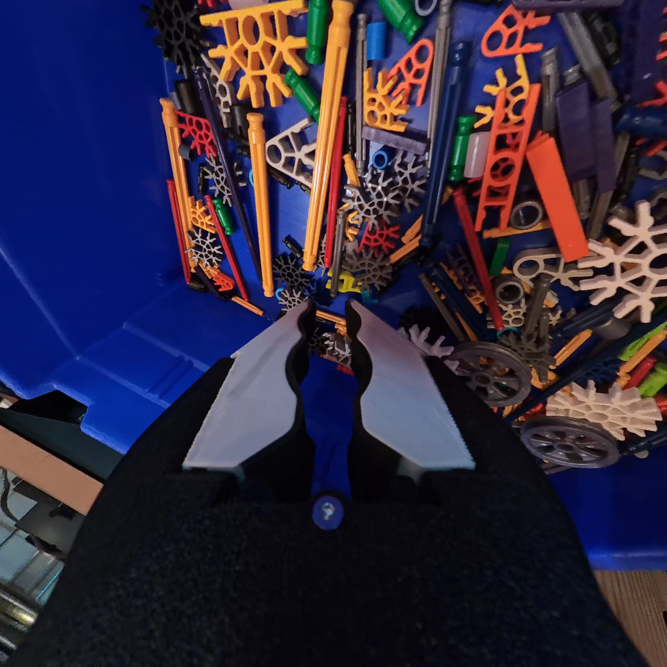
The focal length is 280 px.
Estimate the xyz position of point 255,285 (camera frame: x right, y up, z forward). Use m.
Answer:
(-0.048, 0.029, 0.171)

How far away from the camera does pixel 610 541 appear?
0.130m

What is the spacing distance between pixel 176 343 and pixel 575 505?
23.7 centimetres

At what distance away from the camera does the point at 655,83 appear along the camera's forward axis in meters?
0.068

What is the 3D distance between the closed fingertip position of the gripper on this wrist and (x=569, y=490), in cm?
16.7

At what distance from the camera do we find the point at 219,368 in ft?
0.296

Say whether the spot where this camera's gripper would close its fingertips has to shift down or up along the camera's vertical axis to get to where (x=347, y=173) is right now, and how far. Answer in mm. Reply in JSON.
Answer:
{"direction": "up", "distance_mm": 46}

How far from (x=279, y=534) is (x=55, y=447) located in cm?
49.8

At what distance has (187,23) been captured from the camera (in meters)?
0.092

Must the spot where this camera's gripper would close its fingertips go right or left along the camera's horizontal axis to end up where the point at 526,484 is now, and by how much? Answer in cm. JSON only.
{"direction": "right", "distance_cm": 4.1}

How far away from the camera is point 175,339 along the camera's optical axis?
16.2 centimetres

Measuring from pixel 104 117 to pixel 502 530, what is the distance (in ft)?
0.557

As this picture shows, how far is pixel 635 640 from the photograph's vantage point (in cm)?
31.1

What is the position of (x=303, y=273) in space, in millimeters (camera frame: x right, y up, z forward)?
(-16, 32, 148)

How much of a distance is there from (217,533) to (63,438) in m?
0.493

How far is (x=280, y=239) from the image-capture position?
0.465 ft

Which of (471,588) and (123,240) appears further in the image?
(123,240)

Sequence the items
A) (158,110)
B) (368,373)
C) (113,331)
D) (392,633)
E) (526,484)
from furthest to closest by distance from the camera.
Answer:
(113,331) > (158,110) > (368,373) > (526,484) > (392,633)

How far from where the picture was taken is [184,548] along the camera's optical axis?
47mm

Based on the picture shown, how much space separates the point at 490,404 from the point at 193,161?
187 mm

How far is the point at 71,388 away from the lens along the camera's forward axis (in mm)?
136

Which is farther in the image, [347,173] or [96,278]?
[96,278]

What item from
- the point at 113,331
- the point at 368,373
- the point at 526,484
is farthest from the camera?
the point at 113,331

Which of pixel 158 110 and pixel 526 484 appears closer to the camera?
pixel 526 484

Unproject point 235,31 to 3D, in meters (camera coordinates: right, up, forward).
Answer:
(-0.033, 0.100, 0.093)

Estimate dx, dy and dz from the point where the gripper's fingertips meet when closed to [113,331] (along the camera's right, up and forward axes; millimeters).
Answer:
(-122, -14, 3)

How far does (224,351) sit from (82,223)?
0.279 feet
